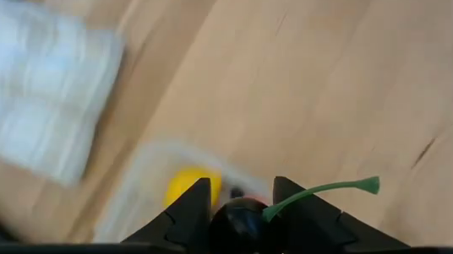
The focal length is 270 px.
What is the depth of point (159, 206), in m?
0.279
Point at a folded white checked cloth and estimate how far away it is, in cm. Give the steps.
Position in the image: (30, 107)
Edges: (2, 158), (57, 15)
Size in pixels = sqrt((57 - 2)^2 + (158 - 15)^2) = 153 px
Physical size: about 16.3 cm
Depth = focal length * physical size / size in pixels = 270 * 16.3 / 153 = 28.8 cm
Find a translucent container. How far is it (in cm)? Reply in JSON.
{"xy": [149, 171], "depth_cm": 28.6}
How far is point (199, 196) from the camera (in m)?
0.086
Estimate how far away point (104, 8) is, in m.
0.321
